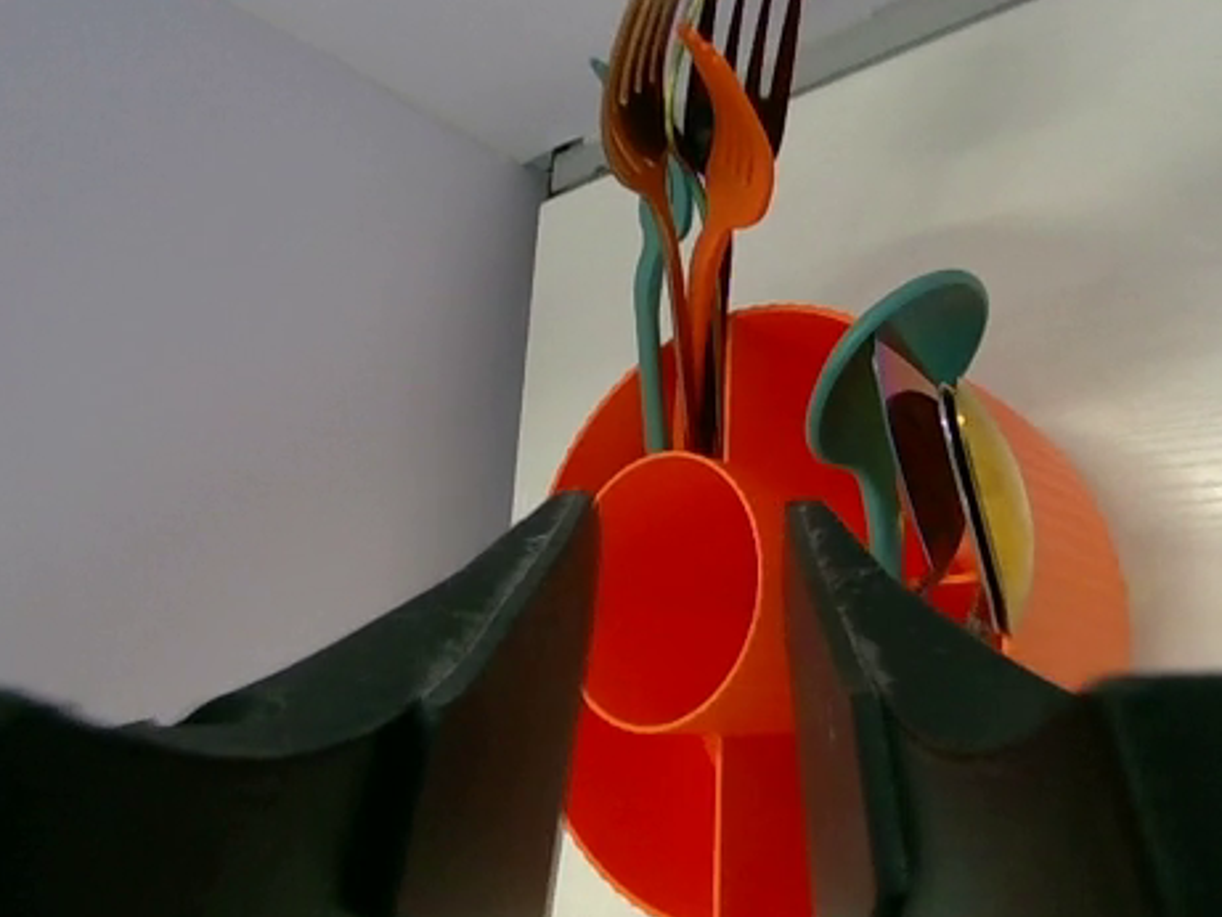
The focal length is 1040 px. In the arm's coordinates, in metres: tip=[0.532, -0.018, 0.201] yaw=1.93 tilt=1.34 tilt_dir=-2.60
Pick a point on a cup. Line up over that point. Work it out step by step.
Cup: pixel (1053, 544)
Where the gripper would land: (1108, 667)
Error right in the image: about 0.014 m (measured in the arm's xy plane; from this camera angle, the point appears left of the landing spot)
Error up in the image: about 0.016 m
Image right, in the arm's axes = (cos(yaw), sin(yaw)) = (cos(1.93), sin(1.93)) = (-0.352, 0.936)
Image up, in the arm's axes = (-sin(yaw), cos(yaw)) = (-0.936, -0.352)
Move = error right * image right + error up * image up = 0.014 * (-0.352, 0.936) + 0.016 * (-0.936, -0.352) = (-0.020, 0.007) m
Goal = tip + move = (0.532, -0.018) + (-0.020, 0.007) = (0.512, -0.011) m
Length of the move = sqrt((-0.020)^2 + 0.007^2) = 0.021 m
Already lined up (within 0.02 m)? 0.021 >= 0.02, so no
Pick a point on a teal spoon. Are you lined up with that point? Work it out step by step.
Teal spoon: pixel (907, 348)
Where the gripper would land: (1108, 667)
Error right in the image: about 0.015 m (measured in the arm's xy plane; from this camera angle, the point appears left of the landing spot)
Error up in the image: about 0.038 m
Image right, in the arm's axes = (cos(yaw), sin(yaw)) = (cos(1.93), sin(1.93)) = (-0.352, 0.936)
Image up, in the arm's axes = (-sin(yaw), cos(yaw)) = (-0.936, -0.352)
Move = error right * image right + error up * image up = 0.015 * (-0.352, 0.936) + 0.038 * (-0.936, -0.352) = (-0.041, 0.001) m
Goal = tip + move = (0.532, -0.018) + (-0.041, 0.001) = (0.491, -0.017) m
Length of the move = sqrt((-0.041)^2 + 0.001^2) = 0.041 m
Lined up (within 0.02 m)? 0.041 >= 0.02, so no
